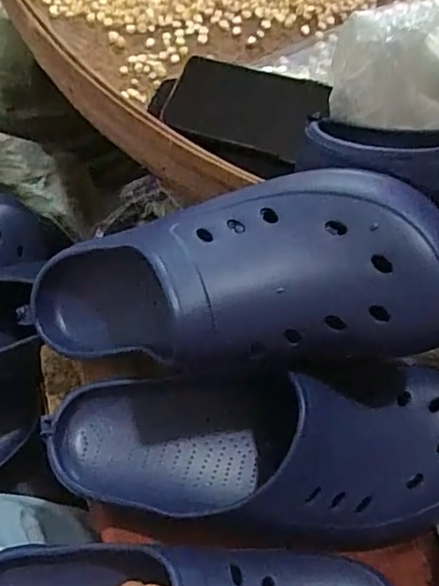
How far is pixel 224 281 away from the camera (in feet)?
1.04

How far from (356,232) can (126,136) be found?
213mm

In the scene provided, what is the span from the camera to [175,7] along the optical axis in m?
0.60

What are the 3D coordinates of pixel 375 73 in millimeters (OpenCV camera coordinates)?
(109, -153, 400)

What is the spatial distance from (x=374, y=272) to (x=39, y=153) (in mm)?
858

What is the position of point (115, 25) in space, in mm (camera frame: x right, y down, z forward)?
(-108, -277, 595)

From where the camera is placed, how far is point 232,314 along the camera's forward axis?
0.31m

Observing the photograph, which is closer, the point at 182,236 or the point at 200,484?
the point at 182,236

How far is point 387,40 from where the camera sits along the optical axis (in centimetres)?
38.5

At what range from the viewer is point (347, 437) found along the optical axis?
1.143 ft

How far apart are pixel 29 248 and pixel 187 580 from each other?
0.43 metres

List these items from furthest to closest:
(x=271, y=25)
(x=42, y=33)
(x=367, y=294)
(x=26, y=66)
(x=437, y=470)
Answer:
(x=26, y=66), (x=271, y=25), (x=42, y=33), (x=437, y=470), (x=367, y=294)

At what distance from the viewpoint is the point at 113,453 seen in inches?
14.78

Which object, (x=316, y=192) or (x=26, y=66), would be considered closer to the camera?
(x=316, y=192)

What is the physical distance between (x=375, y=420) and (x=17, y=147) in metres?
0.84

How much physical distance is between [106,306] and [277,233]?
0.522 ft

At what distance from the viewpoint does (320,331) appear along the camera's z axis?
31.3 cm

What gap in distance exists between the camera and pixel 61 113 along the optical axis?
1.13 metres

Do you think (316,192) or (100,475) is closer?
(316,192)

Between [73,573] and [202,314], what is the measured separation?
0.629 ft

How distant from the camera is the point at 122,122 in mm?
430

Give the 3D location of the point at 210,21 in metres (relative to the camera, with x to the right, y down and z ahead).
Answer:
(-0.009, -0.281, 0.594)

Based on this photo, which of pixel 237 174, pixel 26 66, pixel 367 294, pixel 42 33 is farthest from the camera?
pixel 26 66
